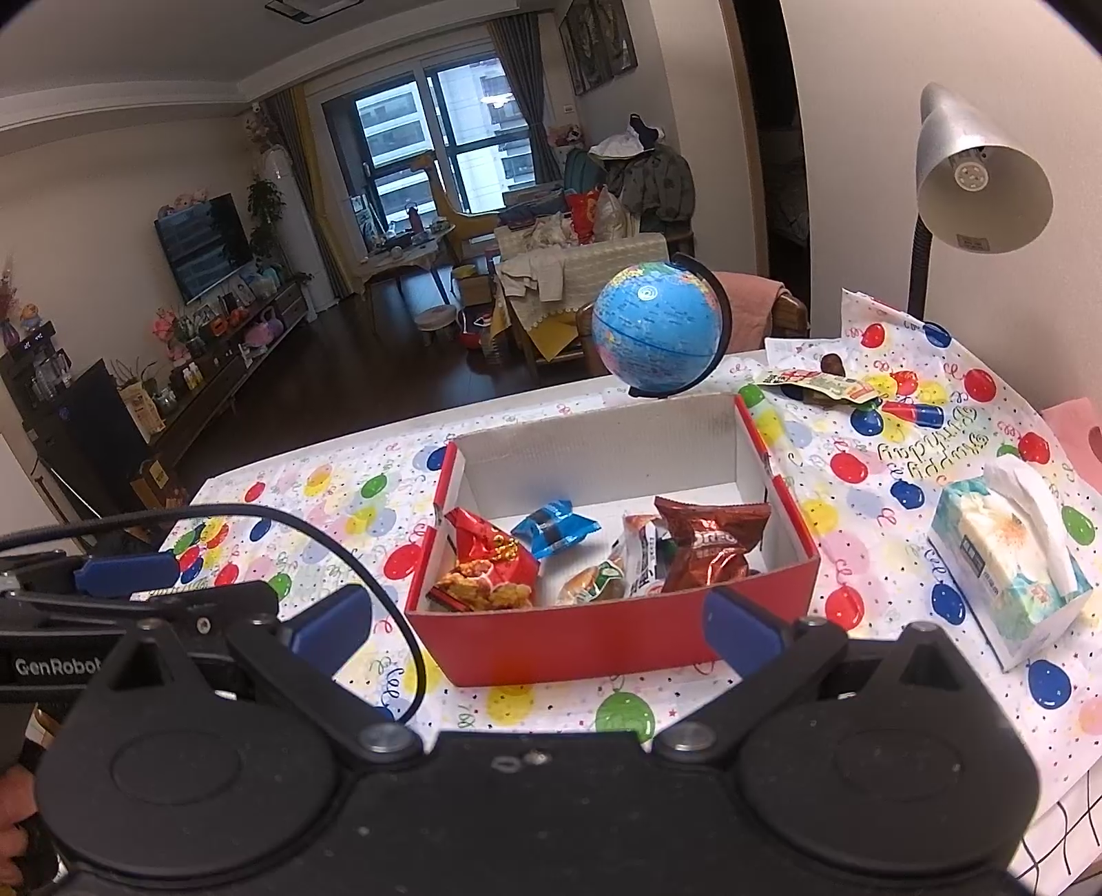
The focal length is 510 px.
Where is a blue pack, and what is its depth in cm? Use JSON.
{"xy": [555, 528], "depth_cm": 46.0}
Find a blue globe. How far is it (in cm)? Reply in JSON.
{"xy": [655, 338], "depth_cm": 46.7}
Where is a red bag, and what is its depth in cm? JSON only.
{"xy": [490, 566], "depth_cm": 38.0}
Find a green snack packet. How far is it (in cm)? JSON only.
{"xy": [820, 384], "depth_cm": 55.6}
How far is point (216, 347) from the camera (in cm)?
290.7
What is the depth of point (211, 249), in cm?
315.3
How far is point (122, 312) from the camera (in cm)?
226.9
